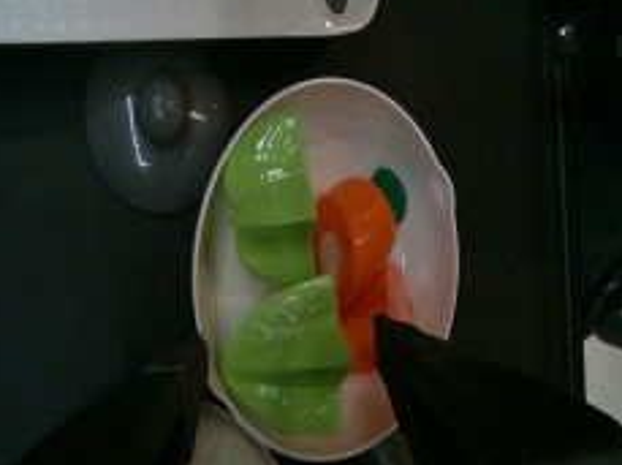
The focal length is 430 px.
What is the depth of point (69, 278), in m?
0.162
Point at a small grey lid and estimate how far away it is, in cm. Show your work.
Location: (153, 118)
Endpoints: (88, 131), (226, 131)
Size in pixels = 226 - 88 = 138 px
True size ~ 5.0 cm
Distance = focal length * true size / size in pixels = 430 * 5.0 / 138 = 15.6 cm
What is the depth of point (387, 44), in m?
0.207
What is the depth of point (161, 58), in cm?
15.5
